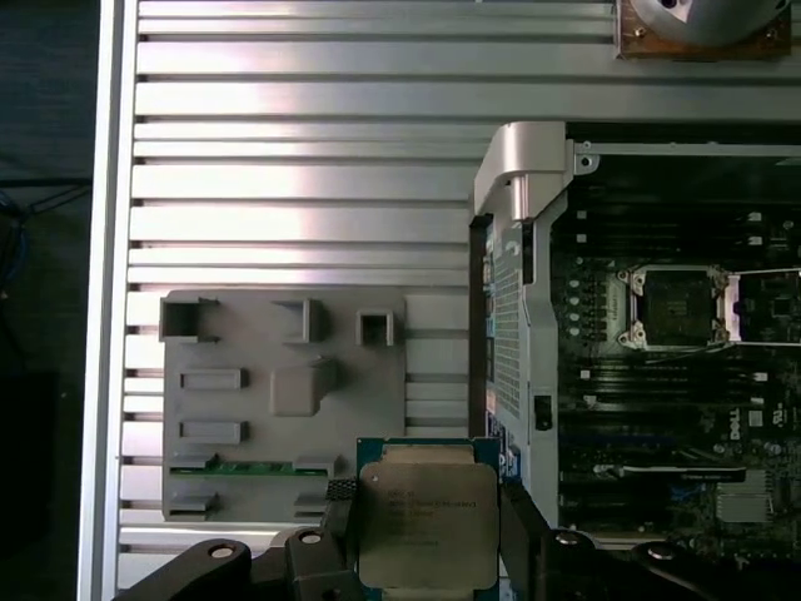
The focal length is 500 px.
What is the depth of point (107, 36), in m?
0.471
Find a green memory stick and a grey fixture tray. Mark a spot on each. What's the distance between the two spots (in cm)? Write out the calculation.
Green memory stick: at (252, 470), depth ≈ 42.5 cm
Grey fixture tray: at (282, 401), depth ≈ 30.6 cm
Difference in the image plane ≈ 9.8 cm
Depth difference = 42.5 - 30.6 = 11.9 cm
Distance = √(difference in the image plane² + depth difference²) = √(9.8² + 11.9²) = 15.4 cm
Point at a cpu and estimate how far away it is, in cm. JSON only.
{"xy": [426, 518], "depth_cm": 15.1}
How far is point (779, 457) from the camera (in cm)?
42.2
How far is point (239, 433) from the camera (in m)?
0.432
